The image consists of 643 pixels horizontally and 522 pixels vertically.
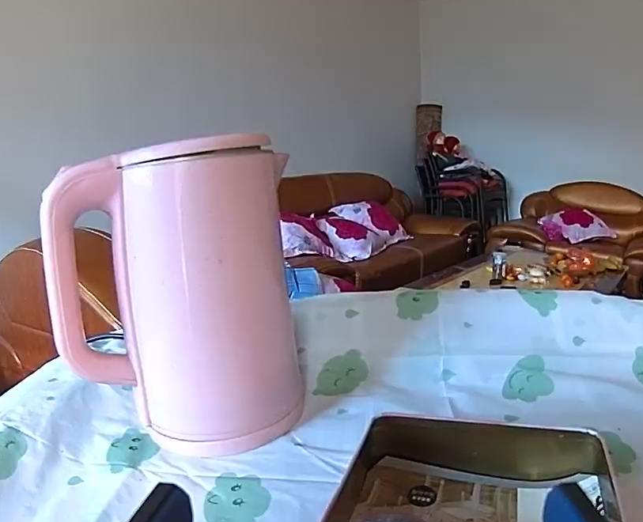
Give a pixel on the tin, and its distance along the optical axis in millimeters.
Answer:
(481, 440), 274 millimeters

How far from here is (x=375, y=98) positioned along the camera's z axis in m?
4.112

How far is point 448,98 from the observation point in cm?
452.4

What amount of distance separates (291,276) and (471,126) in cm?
344.1

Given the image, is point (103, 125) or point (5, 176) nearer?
point (5, 176)

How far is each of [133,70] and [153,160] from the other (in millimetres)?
2518

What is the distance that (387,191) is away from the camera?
12.509 ft

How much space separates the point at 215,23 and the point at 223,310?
2.980 metres

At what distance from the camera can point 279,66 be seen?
10.623ft

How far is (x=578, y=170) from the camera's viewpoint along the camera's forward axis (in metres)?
3.857

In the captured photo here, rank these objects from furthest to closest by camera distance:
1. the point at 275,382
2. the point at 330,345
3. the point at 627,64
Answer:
1. the point at 627,64
2. the point at 330,345
3. the point at 275,382

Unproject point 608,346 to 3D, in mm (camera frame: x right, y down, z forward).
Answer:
(293, 77, 427)

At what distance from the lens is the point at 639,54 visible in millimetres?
3327

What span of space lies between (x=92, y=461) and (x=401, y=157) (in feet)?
14.469

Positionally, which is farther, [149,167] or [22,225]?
[22,225]

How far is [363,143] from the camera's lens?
13.173 ft

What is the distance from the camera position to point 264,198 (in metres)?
0.346

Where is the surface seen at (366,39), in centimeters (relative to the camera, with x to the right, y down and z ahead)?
(34.8, -197.5, 394.1)
